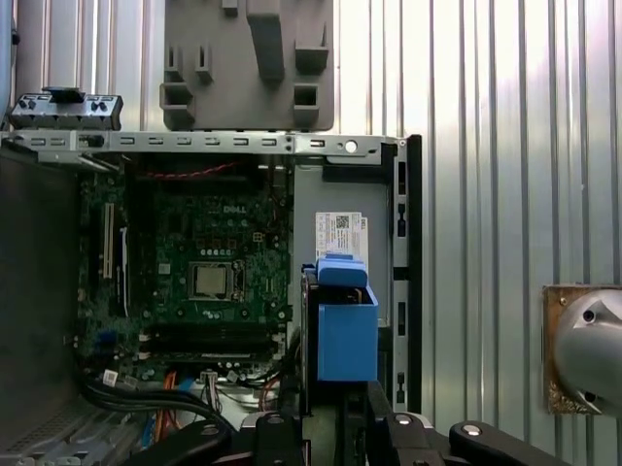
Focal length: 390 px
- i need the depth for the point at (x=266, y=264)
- Approximately 0.450 m.
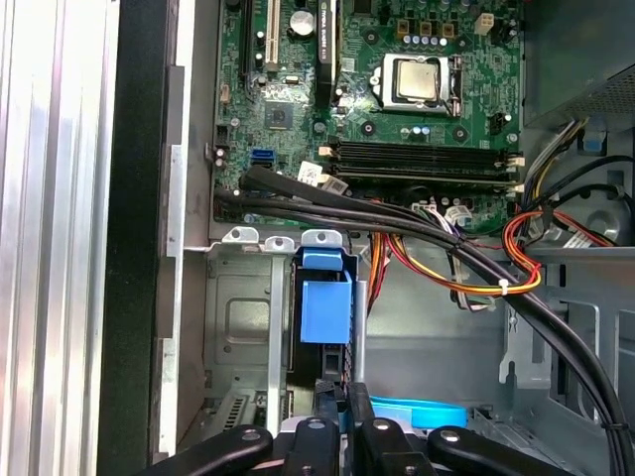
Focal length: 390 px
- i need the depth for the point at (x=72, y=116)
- Approximately 0.315 m.
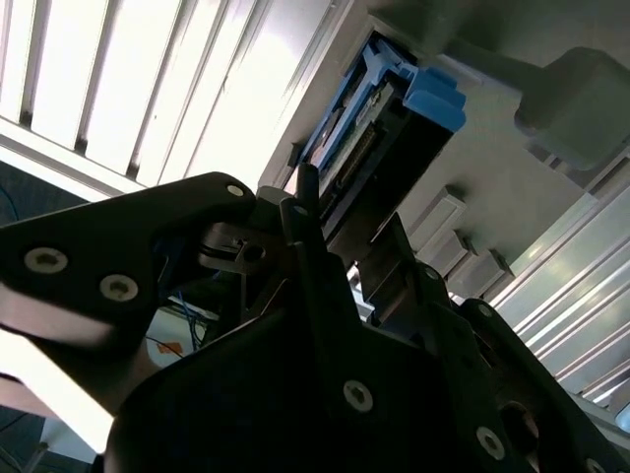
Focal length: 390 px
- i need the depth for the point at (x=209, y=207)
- Approximately 0.098 m.
